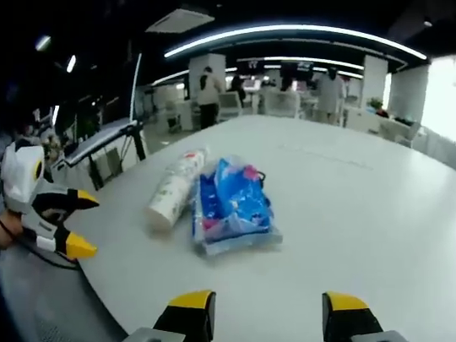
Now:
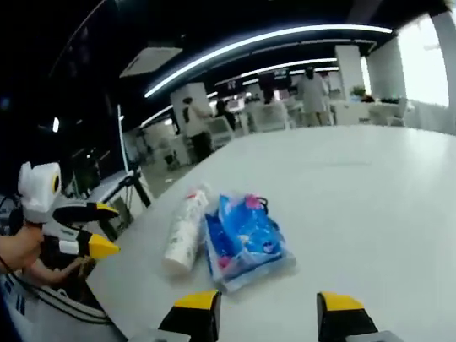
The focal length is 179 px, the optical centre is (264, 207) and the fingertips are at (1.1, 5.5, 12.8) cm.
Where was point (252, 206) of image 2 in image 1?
[249, 177]
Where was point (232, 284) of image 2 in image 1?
[213, 247]
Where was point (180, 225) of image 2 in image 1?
[172, 179]
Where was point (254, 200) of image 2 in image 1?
[253, 172]
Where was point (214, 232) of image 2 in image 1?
[206, 194]
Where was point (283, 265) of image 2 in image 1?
[267, 240]
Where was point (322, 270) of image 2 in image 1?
[306, 253]
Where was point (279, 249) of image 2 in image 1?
[267, 223]
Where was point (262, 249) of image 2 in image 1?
[251, 220]
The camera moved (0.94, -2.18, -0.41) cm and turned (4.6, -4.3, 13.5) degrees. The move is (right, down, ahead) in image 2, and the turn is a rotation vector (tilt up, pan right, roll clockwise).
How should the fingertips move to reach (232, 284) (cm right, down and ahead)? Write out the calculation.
In image 1: (213, 247)
Lens distortion: too large to triangulate
Depth by eye ≈ 21.6 cm
Right of the camera ≈ -4.2 cm
Down from the camera ≈ 10.0 cm
Offset = (right, down, depth) − fingertips = (-4.2, 10.0, 21.6) − (1.1, 5.5, 12.8) = (-5.3, 4.5, 8.8) cm
If I closed now, would that point be between the fingertips? no
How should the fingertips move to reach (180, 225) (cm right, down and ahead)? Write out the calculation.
In image 1: (172, 179)
Lens distortion: too large to triangulate
Depth by eye ≈ 28.2 cm
Right of the camera ≈ -14.5 cm
Down from the camera ≈ 3.1 cm
Offset = (right, down, depth) − fingertips = (-14.5, 3.1, 28.2) − (1.1, 5.5, 12.8) = (-15.6, -2.4, 15.4) cm
If I closed now, would that point be between the fingertips? no
